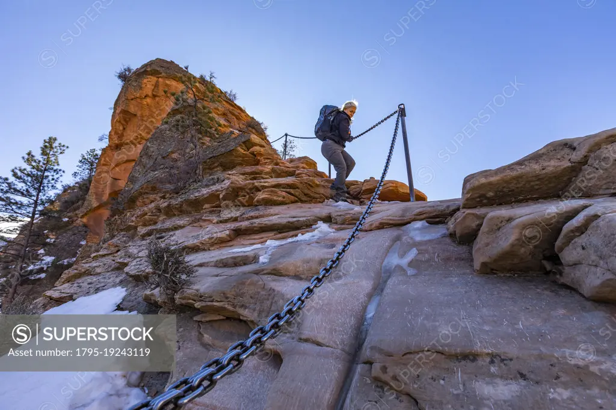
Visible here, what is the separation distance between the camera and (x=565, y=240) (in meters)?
2.30

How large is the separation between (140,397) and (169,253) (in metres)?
1.94

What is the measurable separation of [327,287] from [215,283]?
1723 millimetres

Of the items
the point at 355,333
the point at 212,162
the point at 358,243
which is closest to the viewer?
the point at 355,333

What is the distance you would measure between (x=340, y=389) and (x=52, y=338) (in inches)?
201

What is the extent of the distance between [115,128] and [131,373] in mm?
22911

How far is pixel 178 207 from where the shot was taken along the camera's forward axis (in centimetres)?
944

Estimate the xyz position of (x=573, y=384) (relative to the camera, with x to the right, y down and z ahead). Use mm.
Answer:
(1580, 1068, 1589)

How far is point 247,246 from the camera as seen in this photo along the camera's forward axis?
5.69m

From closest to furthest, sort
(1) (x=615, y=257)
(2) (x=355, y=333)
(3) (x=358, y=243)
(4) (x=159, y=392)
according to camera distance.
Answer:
(1) (x=615, y=257) → (2) (x=355, y=333) → (4) (x=159, y=392) → (3) (x=358, y=243)

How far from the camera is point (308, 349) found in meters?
2.60

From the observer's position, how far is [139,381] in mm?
3371

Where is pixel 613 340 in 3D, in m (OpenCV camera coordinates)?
(1.93, 0.85, 1.68)

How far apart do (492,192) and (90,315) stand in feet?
22.9

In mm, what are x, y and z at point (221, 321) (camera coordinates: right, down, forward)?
(-1220, 1645, 3775)

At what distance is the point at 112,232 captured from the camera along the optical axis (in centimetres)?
1157

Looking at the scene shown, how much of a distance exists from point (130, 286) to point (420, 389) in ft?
21.1

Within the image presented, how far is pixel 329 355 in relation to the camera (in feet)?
8.08

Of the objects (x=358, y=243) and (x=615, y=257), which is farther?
(x=358, y=243)

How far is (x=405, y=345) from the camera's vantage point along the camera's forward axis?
2.14 meters

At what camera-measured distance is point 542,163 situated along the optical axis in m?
3.18

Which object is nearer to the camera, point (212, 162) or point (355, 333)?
point (355, 333)

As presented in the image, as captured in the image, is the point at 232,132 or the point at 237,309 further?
the point at 232,132
